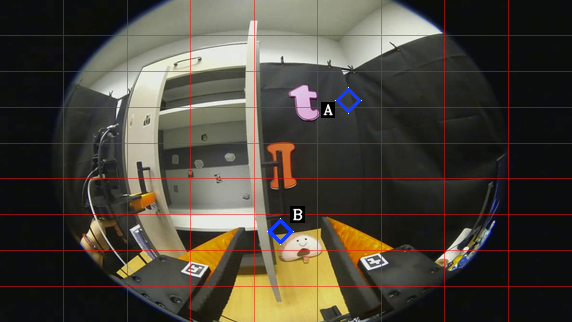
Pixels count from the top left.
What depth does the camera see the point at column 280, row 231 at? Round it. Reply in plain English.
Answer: Close to 0.53 metres.
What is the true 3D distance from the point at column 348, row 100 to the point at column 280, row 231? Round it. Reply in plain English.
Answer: 0.64 metres or so.
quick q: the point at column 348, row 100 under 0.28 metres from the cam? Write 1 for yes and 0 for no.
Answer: 0
